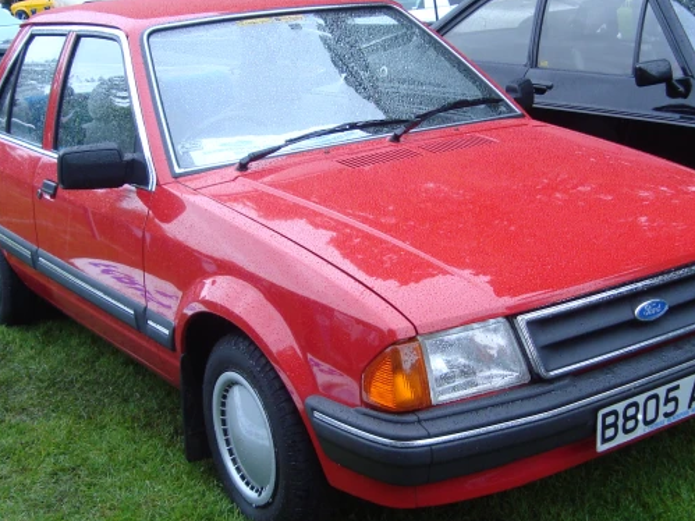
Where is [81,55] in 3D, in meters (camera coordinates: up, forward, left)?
(0.82, 4.10, 1.06)

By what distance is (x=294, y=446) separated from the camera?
2.88m

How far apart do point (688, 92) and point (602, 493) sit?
2.54m

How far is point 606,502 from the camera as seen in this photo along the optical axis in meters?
3.23

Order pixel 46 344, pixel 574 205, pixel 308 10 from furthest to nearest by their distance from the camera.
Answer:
pixel 46 344 > pixel 308 10 > pixel 574 205

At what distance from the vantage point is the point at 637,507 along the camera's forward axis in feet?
10.4

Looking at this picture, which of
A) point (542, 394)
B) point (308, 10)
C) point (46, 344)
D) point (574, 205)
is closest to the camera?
point (542, 394)

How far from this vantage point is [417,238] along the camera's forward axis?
2855 millimetres

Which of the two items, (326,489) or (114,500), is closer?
(326,489)

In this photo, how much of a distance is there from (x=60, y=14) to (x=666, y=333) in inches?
118

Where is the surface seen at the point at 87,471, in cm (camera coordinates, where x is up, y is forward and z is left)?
(-75, 368, 93)

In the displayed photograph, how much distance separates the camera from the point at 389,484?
8.53 ft

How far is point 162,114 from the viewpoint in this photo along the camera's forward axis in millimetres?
3503

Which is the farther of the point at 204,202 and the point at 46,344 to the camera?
the point at 46,344

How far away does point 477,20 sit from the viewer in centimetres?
635

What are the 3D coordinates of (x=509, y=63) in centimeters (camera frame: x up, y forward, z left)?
(115, 596, -94)

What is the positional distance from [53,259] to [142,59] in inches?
40.1

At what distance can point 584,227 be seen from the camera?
9.63 feet

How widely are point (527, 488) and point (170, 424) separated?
4.76ft

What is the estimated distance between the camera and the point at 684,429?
144 inches

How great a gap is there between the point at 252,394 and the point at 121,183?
2.91 feet

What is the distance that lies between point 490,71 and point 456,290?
3.65 meters

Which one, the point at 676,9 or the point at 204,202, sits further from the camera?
the point at 676,9
